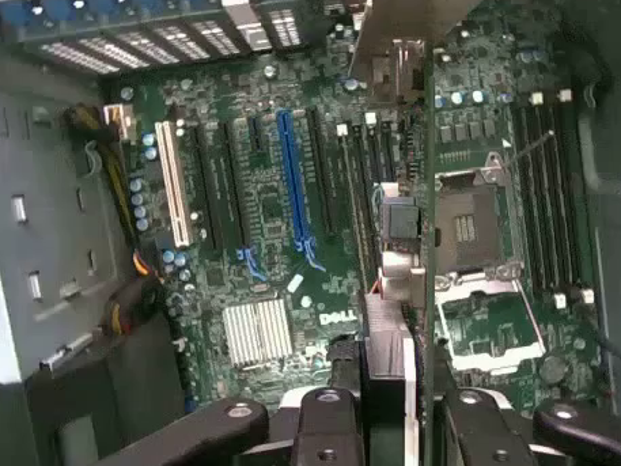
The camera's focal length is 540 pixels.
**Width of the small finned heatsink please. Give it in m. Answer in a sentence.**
The width of the small finned heatsink is 0.045m.

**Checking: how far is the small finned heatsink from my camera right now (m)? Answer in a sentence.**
The small finned heatsink is at a depth of 0.382m.

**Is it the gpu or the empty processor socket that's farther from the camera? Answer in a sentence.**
Comparing how far the gpu and the empty processor socket are from the camera, the farther is the empty processor socket.

